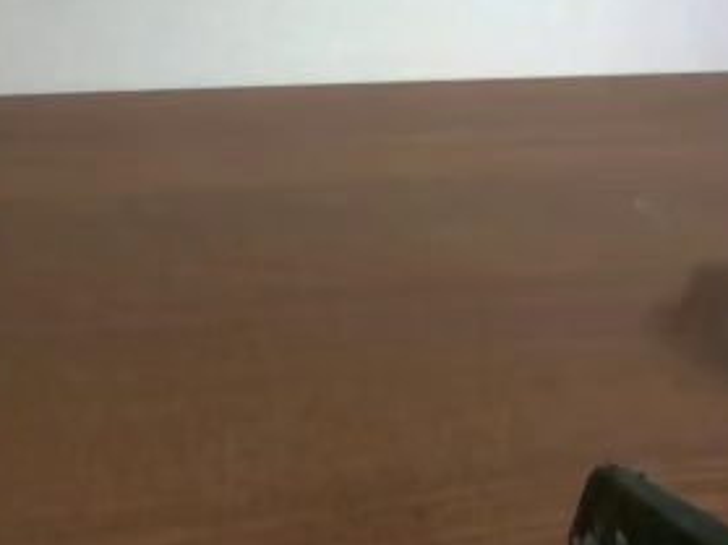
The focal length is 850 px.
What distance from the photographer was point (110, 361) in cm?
36.0

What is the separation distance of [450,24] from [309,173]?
0.665 feet

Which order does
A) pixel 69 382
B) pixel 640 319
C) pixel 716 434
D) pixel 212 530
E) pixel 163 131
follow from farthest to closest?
pixel 163 131 > pixel 640 319 > pixel 716 434 > pixel 69 382 > pixel 212 530

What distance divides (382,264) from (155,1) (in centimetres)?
26.7

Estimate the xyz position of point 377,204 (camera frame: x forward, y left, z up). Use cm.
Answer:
(50.4, -0.6, 4.0)

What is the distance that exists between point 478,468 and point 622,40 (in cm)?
46.9

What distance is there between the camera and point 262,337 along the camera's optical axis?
38.9cm

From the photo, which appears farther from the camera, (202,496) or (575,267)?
(575,267)

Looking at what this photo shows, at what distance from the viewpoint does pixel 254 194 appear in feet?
1.624

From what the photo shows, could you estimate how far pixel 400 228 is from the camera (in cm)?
48.5

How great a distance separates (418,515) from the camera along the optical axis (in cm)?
32.1

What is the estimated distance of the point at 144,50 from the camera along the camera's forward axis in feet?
1.926

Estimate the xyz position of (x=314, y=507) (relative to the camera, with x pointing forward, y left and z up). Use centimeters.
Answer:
(31.5, 1.9, -8.4)

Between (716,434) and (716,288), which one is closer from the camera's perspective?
(716,434)

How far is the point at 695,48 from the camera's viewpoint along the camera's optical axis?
2.391 feet

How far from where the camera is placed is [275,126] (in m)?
0.573

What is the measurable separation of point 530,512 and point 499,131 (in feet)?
1.092

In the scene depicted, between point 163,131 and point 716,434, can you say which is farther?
point 163,131

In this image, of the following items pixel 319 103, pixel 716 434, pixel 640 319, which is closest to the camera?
pixel 716 434

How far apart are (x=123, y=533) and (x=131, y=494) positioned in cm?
1.7

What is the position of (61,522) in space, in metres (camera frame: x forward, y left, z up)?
(0.289, 0.105, -0.088)

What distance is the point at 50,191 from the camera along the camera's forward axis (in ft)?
1.538

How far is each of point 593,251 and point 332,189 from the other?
14.6 cm
